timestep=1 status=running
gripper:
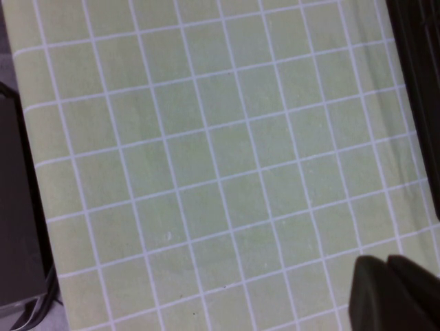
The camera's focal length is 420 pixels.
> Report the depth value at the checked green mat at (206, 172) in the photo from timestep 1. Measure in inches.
15.4
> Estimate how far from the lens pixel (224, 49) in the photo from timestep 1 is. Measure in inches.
15.9
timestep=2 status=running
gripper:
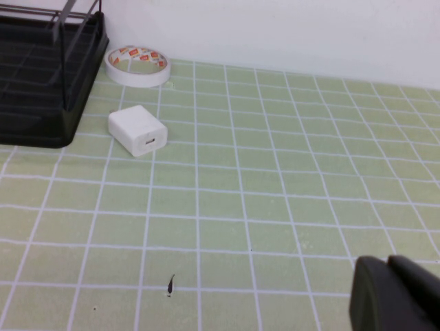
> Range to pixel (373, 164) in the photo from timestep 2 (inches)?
21.4
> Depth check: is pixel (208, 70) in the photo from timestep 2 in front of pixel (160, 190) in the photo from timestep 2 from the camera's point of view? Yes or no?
No
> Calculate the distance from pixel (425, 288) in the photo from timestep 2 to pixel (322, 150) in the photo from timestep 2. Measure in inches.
18.3
